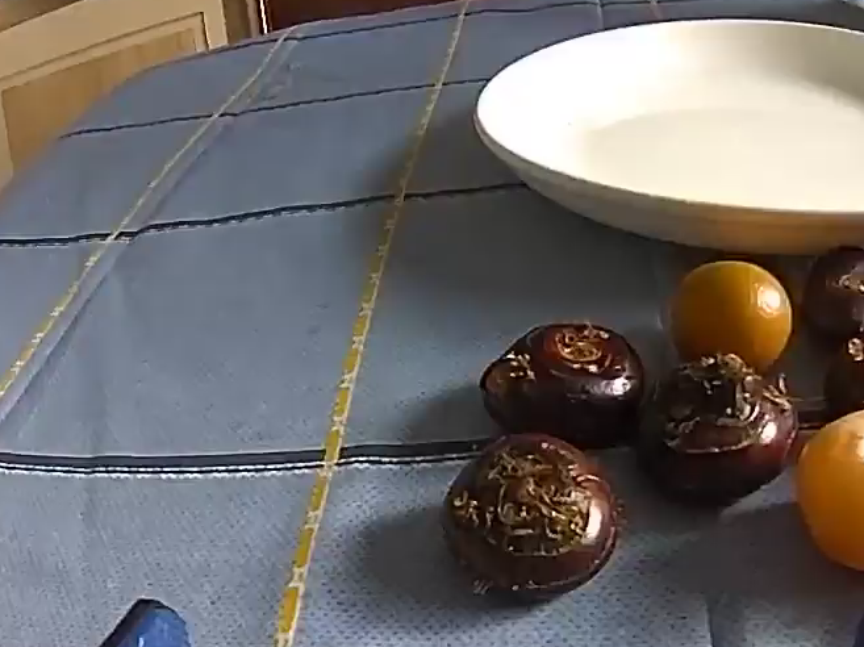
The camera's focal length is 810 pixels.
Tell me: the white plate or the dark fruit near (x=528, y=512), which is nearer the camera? The dark fruit.
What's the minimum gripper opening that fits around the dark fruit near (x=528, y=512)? Around 4 cm.
